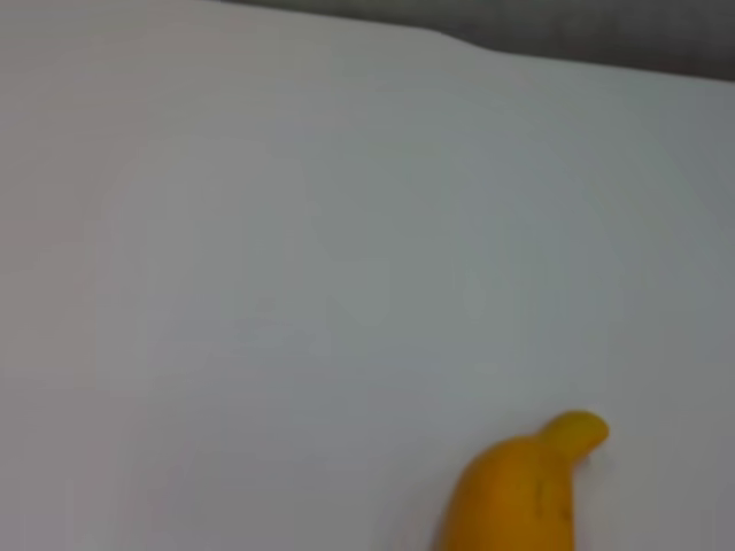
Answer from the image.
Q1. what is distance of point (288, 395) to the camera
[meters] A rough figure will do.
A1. 0.24 meters

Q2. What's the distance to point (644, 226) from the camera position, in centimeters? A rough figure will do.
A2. 35 centimeters

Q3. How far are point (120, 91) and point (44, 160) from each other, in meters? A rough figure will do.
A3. 0.07 meters

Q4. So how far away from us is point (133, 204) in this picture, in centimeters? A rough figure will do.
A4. 30 centimeters

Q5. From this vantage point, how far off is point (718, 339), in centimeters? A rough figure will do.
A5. 30 centimeters

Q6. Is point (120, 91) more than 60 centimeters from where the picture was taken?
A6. nope

